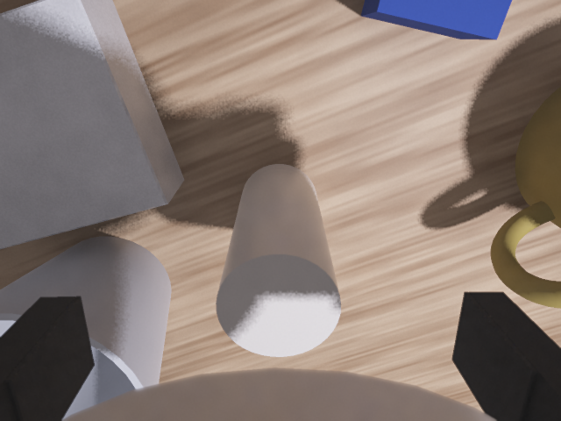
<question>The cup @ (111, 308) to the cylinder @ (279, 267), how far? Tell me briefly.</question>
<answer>The estimated distance from the cylinder @ (279, 267) to the cup @ (111, 308) is 81 mm.</answer>
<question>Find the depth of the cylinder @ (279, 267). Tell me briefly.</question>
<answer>The cylinder @ (279, 267) sits 116 mm from the camera.</answer>
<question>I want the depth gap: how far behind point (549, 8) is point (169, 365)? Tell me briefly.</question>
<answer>Relative to the camera, point (169, 365) is deeper than point (549, 8) by 80 mm.</answer>
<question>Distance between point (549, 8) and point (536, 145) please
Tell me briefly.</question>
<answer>Between point (549, 8) and point (536, 145), the distance is 58 mm.</answer>
